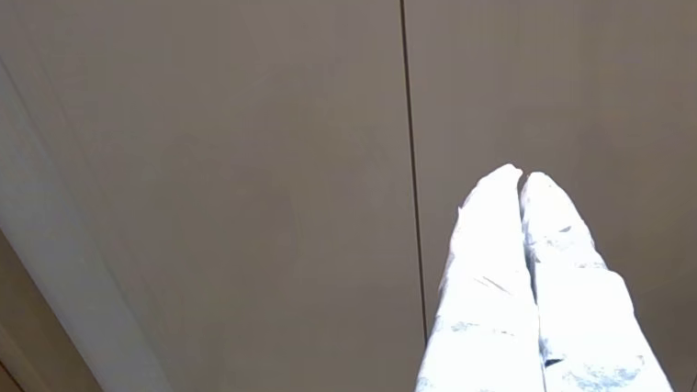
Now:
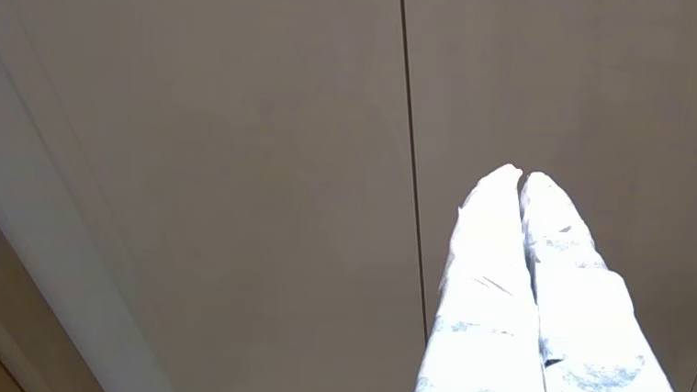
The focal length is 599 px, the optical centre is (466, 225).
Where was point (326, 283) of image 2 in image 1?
[321, 258]
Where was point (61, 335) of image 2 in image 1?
[46, 309]
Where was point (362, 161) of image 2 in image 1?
[357, 125]
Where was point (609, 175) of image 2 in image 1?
[614, 140]
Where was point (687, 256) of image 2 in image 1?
[695, 227]
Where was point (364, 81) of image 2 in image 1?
[359, 38]
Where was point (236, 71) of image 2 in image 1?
[226, 28]
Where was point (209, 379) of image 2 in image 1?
[201, 362]
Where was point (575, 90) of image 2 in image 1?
[579, 47]
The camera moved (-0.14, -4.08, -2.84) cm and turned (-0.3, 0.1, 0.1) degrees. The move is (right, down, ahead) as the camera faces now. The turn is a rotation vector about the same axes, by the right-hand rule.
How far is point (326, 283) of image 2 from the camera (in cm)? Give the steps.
Same point in image 1: (321, 258)
Lens distortion: small
Corrected for the turn = (321, 258) rotated by (0.3, -0.1, -0.1) degrees = (320, 255)
Shift in y = 255 - 283 = -28 px
Pixels from centre = 255 - 225 = 30 px
Depth = (focal length × move down - pixels from centre × move ahead) / shift = (599 × (-4.08) - 30 × (-2.84)) / (-28) = (-2443.92 - (-85.2)) / (-28) = -2358.72 / (-28) = 84.2 cm
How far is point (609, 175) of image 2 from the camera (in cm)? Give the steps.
Same point in image 1: (614, 140)
Lens distortion: small
Corrected for the turn = (614, 140) rotated by (0.3, -0.1, -0.1) degrees = (613, 137)
Shift in y = 137 - 175 = -38 px
Pixels from centre = 137 - 225 = -88 px
Depth = (focal length × move down - pixels from centre × move ahead) / shift = (599 × (-4.08) - (-88) × (-2.84)) / (-38) = (-2443.92 - 249.92) / (-38) = -2693.84 / (-38) = 70.9 cm
